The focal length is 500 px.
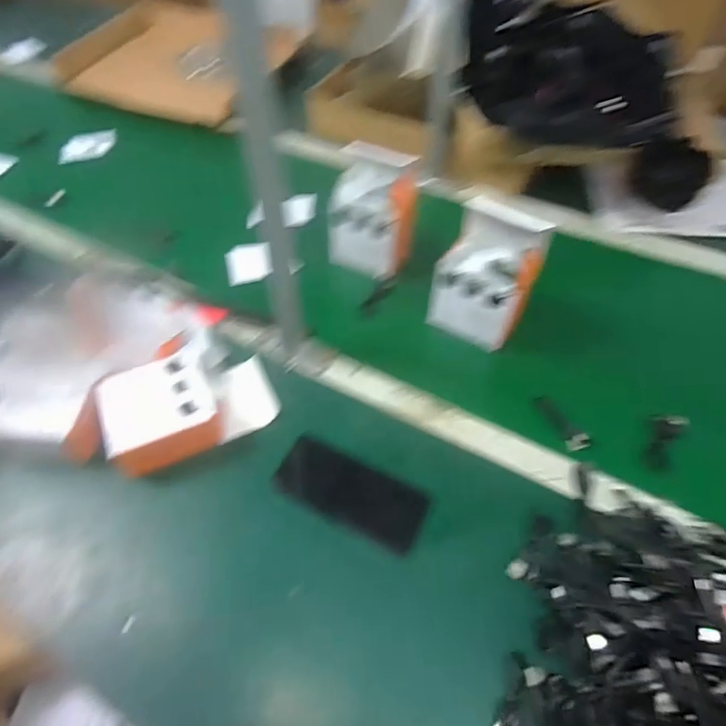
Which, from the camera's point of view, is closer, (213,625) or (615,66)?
(213,625)

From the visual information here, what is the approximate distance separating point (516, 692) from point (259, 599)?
0.772ft

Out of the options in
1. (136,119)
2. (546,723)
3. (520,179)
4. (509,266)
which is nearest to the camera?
(546,723)

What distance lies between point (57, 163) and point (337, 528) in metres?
0.878

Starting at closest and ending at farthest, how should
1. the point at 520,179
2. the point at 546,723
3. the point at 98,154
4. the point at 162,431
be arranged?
the point at 546,723 → the point at 162,431 → the point at 520,179 → the point at 98,154

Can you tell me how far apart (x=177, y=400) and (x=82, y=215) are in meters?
0.521

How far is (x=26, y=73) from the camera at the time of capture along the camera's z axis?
1.115 metres

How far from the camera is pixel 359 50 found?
96.9cm

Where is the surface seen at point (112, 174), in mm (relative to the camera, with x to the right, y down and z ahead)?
(-483, -362, 921)

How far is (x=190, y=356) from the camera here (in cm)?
56.2

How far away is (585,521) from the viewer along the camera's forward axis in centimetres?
54.4

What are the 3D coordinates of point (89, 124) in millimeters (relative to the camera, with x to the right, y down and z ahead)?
(-581, -505, 1006)

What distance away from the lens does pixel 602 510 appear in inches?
21.57

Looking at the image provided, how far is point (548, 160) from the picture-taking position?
2.582 ft

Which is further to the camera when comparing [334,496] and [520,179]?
[520,179]

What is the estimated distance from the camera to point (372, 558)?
51.8 cm

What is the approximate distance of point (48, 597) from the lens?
0.450m

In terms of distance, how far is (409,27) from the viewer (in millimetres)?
766

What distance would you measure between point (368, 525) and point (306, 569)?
0.251 ft

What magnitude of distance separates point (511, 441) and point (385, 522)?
0.177m

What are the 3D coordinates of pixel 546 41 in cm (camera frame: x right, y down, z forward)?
(29.3, -52.2, 84.4)

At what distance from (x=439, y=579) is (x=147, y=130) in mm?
1003

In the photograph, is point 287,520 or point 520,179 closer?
point 287,520
